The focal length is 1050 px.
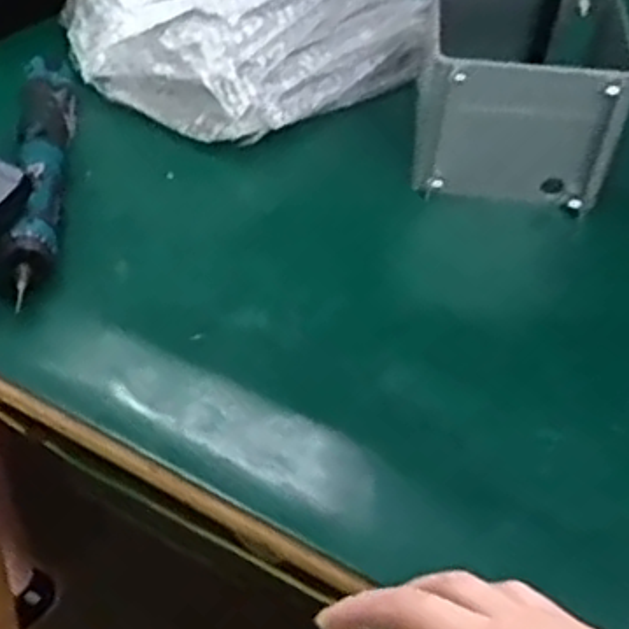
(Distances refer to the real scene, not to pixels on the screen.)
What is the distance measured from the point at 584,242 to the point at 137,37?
35.5 centimetres

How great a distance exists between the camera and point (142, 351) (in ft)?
2.099

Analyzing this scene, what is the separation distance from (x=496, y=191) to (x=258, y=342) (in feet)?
0.758

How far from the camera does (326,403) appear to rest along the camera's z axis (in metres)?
0.615

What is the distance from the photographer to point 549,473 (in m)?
0.599

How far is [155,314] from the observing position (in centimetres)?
66.3

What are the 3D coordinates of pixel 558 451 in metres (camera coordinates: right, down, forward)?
(0.132, 0.077, 0.612)

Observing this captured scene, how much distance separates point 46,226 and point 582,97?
1.164 ft

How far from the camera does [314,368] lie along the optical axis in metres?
0.627

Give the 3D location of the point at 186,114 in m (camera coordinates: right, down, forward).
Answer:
(-0.100, -0.154, 0.814)

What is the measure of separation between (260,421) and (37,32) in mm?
442

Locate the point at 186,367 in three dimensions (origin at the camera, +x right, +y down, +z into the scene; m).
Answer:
(-0.077, 0.032, 0.628)

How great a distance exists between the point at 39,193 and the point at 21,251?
0.187 ft

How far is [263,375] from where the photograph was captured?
2.042 feet

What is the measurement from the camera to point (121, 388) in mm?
639

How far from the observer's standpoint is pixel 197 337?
647mm

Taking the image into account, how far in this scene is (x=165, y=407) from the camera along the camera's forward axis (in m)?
0.633

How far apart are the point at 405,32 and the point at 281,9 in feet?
0.432
